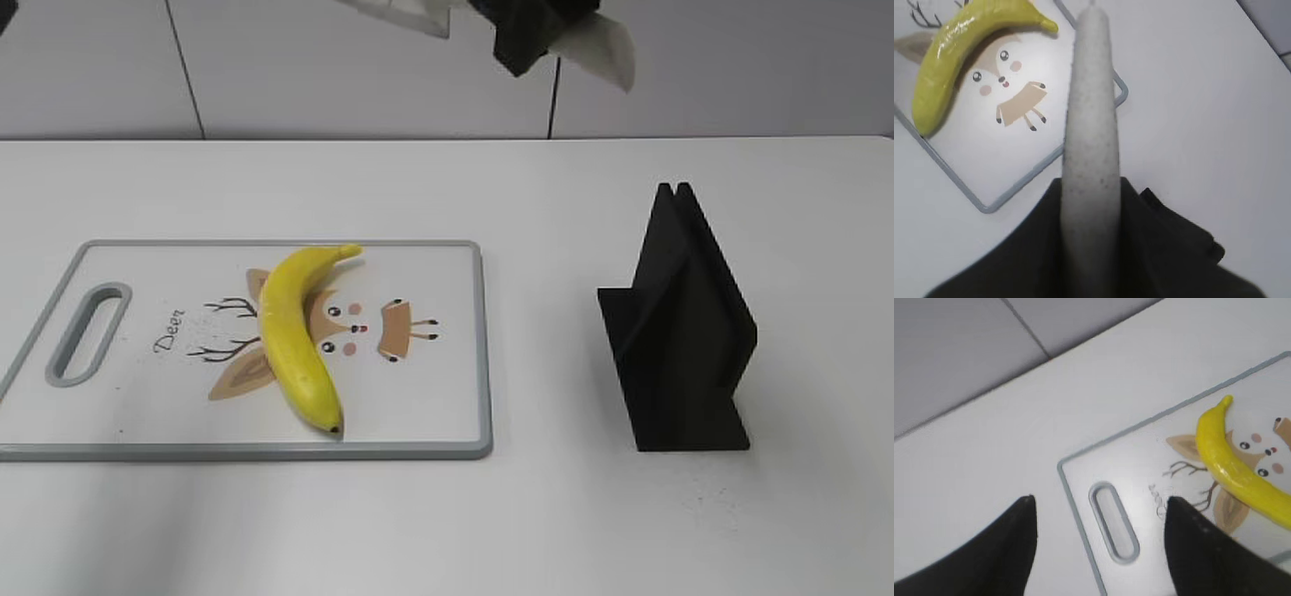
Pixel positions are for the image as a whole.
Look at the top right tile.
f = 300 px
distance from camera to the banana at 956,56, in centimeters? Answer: Maybe 31.0 centimeters.
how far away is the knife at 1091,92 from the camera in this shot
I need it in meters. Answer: About 0.097 meters.
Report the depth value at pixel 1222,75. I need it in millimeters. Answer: I'd say 384 millimeters.
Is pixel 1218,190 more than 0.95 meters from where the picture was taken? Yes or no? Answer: no
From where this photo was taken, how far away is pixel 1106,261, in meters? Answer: About 0.086 meters from the camera.
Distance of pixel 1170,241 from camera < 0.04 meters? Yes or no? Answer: no
